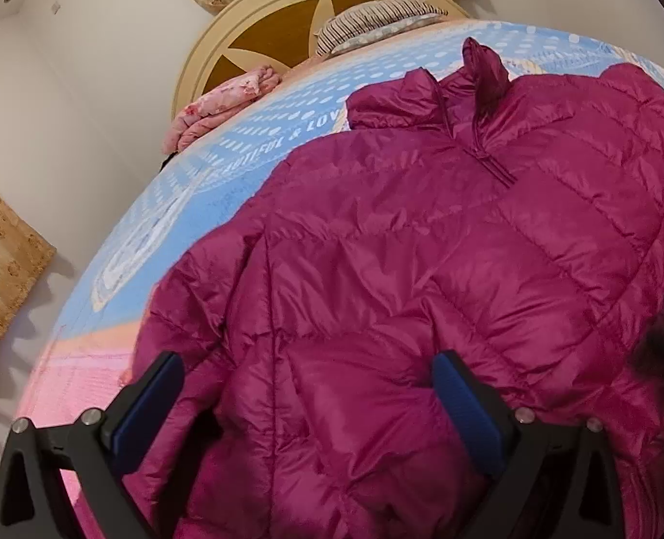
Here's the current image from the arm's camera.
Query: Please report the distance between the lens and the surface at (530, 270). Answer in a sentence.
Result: In this image, the depth of the surface at (530, 270) is roughly 10.6cm.
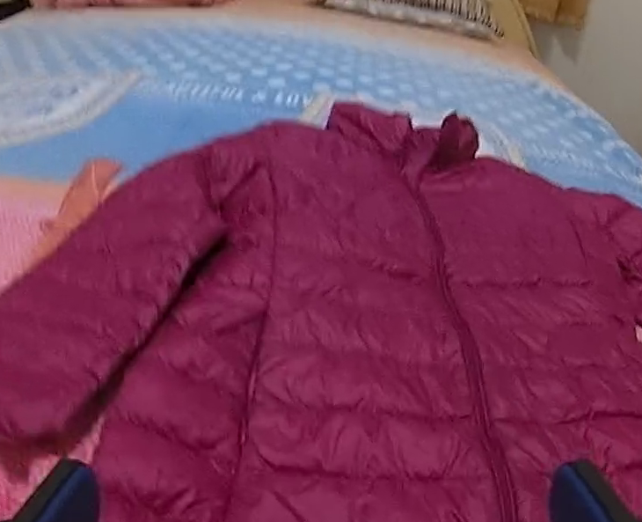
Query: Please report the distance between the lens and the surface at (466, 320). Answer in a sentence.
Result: In this image, the depth of the surface at (466, 320) is roughly 40.6cm.
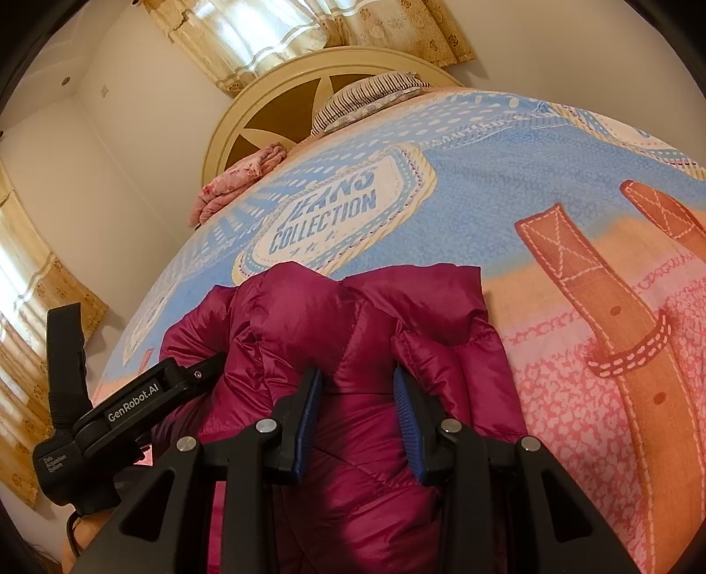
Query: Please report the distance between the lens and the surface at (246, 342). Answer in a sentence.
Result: In this image, the depth of the surface at (246, 342) is roughly 13.3cm.
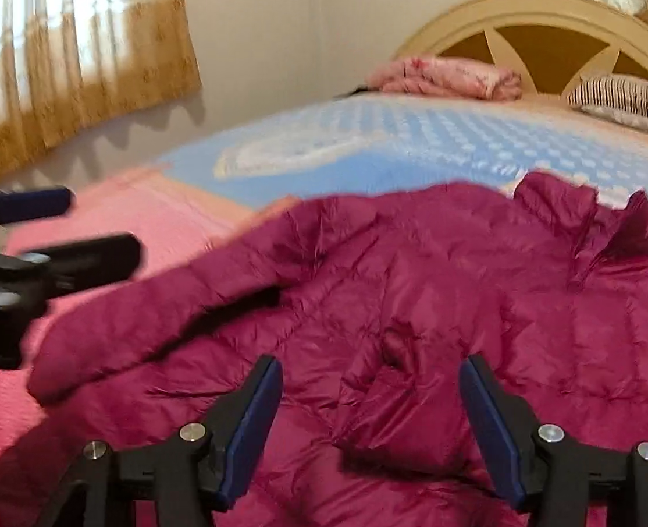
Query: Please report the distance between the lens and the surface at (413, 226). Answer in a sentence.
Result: In this image, the depth of the surface at (413, 226) is roughly 30.9cm.
